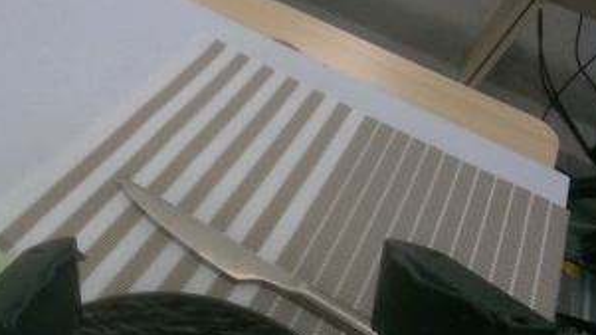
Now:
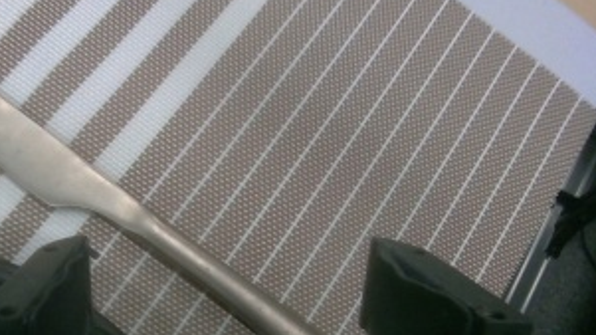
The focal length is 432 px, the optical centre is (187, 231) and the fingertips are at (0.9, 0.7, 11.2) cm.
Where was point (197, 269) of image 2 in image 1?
[336, 313]
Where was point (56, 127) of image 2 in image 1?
[231, 233]
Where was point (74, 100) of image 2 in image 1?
[239, 218]
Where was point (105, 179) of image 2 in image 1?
[267, 261]
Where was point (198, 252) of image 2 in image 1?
[333, 303]
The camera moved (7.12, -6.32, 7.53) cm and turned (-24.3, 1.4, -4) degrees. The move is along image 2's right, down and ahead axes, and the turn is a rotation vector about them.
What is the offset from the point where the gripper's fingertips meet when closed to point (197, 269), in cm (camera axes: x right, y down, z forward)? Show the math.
In image 1: (336, 313)
Lens distortion: small
With the camera's turn undone = (336, 313) rotated by (24.3, -1.4, 4) degrees = (325, 137)
Disparity in y = 137 - 269 = -132 px
Pixels from centre = 137 - 231 = -94 px
Depth = (focal length * move down - pixels from centre * move ahead) / disparity = (432 * (-6.32) - (-94) * 7.53) / (-132) = (-2730.24 - (-707.82)) / (-132) = -2022.42 / (-132) = 15.3 cm
Right of the camera = (x - centre x) * depth / focal length = (197 - 187) * 15.3 / 432 = 0.4 cm
Down from the camera = (y - centre y) * depth / focal length = (269 - 231) * 15.3 / 432 = 1.3 cm
From the fingertips = (right, down, depth) - fingertips = (0.4, 1.3, 15.3) - (0.9, 0.7, 11.2) = (-0.5, 0.6, 4.1) cm
Between the fingers? no
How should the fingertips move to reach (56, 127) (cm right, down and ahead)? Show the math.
In image 1: (231, 233)
Lens distortion: small
With the camera's turn undone = (231, 233) rotated by (24.3, -1.4, 4) degrees = (230, 42)
Disparity in x = 230 - 56 = 174 px
Pixels from centre = 230 - 187 = 43 px
Depth = (focal length * move right - pixels from centre * move ahead) / disparity = (432 * 7.12 - 43 * 7.53) / 174 = (3075.84 - 323.79) / 174 = 2752.05 / 174 = 15.8 cm
Right of the camera = (x - centre x) * depth / focal length = (56 - 187) * 15.8 / 432 = -4.8 cm
Down from the camera = (y - centre y) * depth / focal length = (127 - 231) * 15.8 / 432 = -3.8 cm
From the fingertips = (right, down, depth) - fingertips = (-4.8, -3.8, 15.8) - (0.9, 0.7, 11.2) = (-5.7, -4.5, 4.6) cm
Between the fingers? no
